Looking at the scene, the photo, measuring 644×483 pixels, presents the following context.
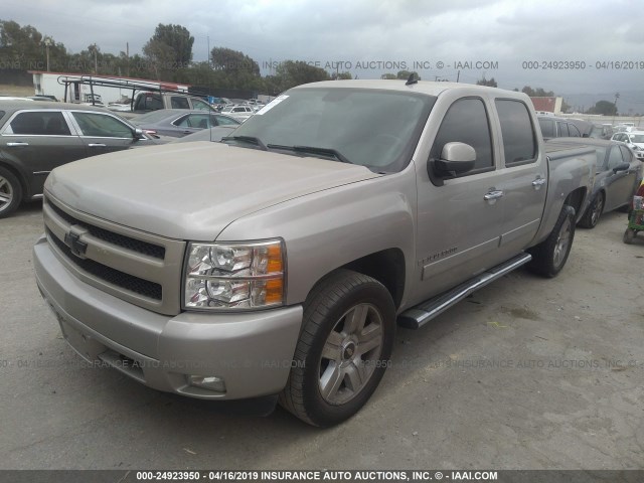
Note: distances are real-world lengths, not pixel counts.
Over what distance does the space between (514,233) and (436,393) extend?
1753mm

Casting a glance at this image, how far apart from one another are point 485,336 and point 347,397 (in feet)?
5.81

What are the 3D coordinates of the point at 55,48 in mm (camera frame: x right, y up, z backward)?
(-33306, 24114, -63875)

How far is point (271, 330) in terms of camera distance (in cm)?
226

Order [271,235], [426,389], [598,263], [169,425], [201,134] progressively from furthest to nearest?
1. [201,134]
2. [598,263]
3. [426,389]
4. [169,425]
5. [271,235]

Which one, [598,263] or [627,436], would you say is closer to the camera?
[627,436]

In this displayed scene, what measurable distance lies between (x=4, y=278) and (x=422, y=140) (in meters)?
4.10

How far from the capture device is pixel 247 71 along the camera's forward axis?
61.1 metres

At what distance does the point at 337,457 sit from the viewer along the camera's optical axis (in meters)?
2.63

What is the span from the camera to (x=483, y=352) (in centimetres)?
391

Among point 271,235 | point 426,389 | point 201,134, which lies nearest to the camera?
point 271,235

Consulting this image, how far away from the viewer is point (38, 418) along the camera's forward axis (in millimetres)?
2807

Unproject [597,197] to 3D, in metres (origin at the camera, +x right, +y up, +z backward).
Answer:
(4.78, 0.76, -8.86)

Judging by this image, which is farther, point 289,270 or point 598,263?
point 598,263

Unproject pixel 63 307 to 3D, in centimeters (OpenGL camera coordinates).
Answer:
(-134, -34, -266)

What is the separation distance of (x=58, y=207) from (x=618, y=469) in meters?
3.38

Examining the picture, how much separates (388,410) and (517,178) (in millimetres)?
2246

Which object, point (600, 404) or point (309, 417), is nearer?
point (309, 417)

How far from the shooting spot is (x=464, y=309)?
15.5 feet

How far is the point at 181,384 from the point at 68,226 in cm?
113

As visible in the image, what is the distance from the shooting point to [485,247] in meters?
3.92

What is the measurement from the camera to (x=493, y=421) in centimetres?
304

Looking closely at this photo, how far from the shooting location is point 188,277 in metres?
2.22
